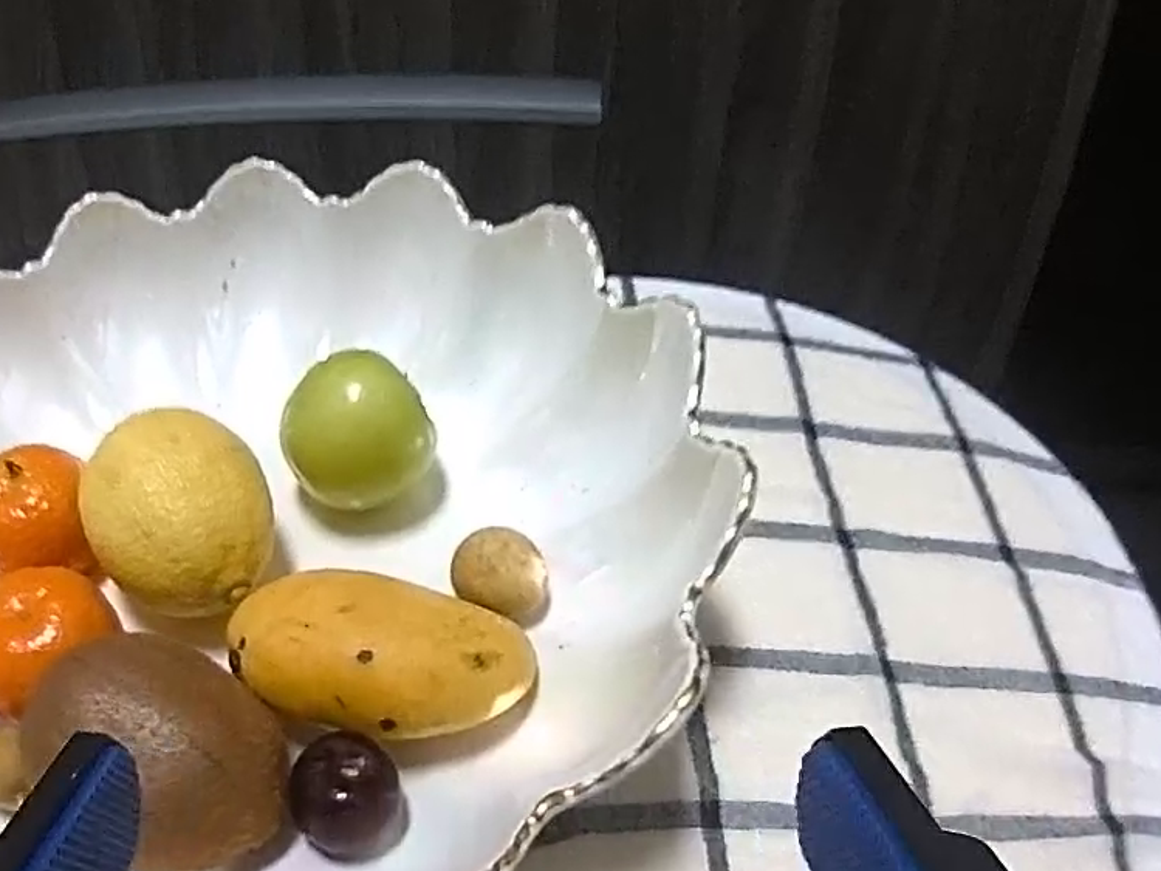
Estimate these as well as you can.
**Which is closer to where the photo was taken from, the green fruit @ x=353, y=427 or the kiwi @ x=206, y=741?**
kiwi

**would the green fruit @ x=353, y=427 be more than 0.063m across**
no

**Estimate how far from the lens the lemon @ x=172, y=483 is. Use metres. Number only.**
0.247

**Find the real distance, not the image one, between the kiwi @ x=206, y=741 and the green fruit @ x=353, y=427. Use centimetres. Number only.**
11.0

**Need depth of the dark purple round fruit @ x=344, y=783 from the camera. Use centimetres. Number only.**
21.1

